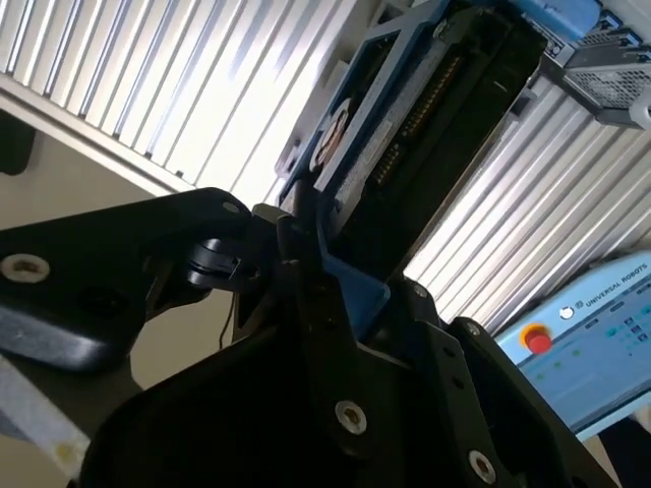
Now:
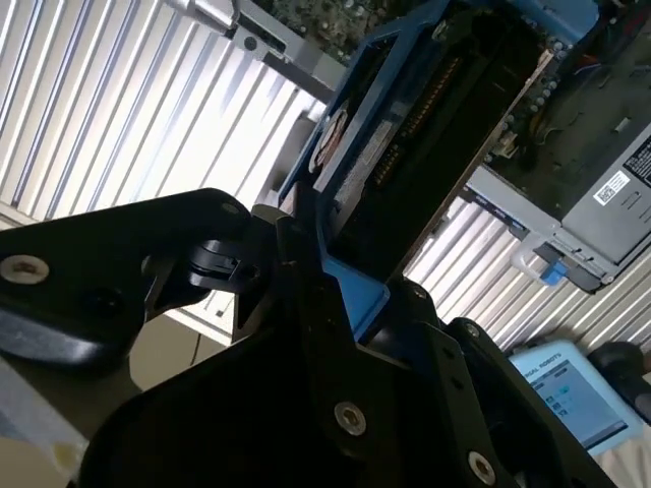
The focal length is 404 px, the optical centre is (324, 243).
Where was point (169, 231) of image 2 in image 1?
on the gripper
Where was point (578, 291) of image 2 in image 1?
out of view
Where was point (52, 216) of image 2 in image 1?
[88, 106]
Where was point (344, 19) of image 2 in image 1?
out of view
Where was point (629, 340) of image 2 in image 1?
out of view
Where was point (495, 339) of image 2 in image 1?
[571, 252]
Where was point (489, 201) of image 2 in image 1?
[634, 8]
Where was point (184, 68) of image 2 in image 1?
out of view
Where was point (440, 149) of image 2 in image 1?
moved
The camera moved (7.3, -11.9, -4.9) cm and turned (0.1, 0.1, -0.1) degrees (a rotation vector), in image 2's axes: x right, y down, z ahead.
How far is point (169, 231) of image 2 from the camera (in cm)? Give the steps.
Match in image 1: it moves with the camera, so can't triangulate
Depth by eye: about 9.1 cm
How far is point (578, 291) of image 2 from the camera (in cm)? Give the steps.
Match in image 1: out of view, so can't triangulate
Depth by eye: about 52.5 cm
